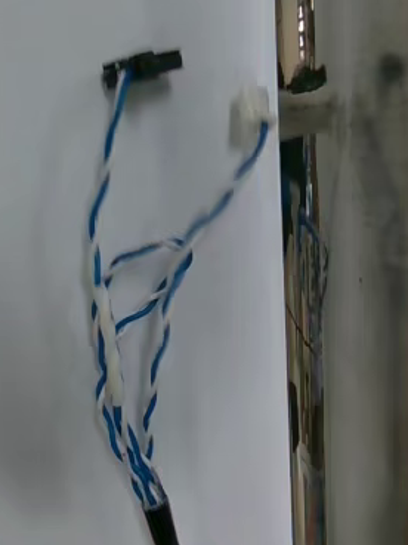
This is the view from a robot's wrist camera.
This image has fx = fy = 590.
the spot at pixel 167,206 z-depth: 0.115 m
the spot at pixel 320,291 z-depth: 0.119 m
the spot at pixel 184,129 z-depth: 0.114 m
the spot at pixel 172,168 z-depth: 0.115 m
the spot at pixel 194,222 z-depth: 0.117 m
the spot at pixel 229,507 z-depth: 0.128 m
